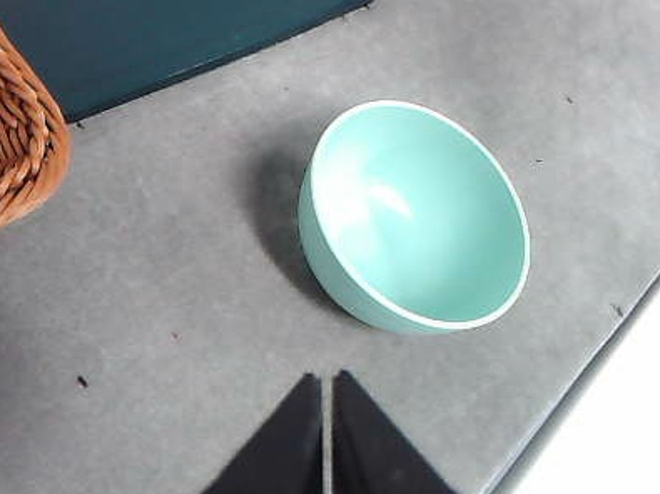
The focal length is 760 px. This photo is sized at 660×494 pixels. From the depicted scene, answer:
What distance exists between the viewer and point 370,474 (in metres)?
0.09

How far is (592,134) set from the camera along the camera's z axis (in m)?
0.54

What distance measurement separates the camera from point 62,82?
1.169 ft

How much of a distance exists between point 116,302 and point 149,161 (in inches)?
2.95

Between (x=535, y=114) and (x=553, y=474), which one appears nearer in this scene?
(x=553, y=474)

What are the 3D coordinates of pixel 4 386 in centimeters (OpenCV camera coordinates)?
(-12.5, 5.3, 29.5)

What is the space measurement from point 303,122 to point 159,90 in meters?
0.08

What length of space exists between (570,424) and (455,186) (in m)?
0.14

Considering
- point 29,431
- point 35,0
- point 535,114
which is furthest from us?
point 535,114

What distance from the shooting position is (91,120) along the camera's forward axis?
35.9 centimetres

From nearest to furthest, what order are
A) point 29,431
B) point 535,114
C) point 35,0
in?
point 29,431 < point 35,0 < point 535,114

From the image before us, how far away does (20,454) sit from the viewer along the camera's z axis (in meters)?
0.29

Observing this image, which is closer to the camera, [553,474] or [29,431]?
[29,431]

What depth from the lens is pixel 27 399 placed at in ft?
0.97

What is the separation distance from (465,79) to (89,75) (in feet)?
0.81

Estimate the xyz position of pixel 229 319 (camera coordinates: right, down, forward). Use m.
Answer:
(-0.046, 0.033, 0.350)

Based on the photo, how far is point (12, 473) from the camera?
0.28 m

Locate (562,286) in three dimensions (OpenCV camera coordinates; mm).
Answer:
(139, 23, 458)

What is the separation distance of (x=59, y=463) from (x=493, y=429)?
21.1cm

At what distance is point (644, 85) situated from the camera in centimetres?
59.4

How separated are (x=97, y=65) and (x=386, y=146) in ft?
0.49

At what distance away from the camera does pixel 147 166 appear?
0.36 m

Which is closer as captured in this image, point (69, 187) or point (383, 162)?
point (69, 187)
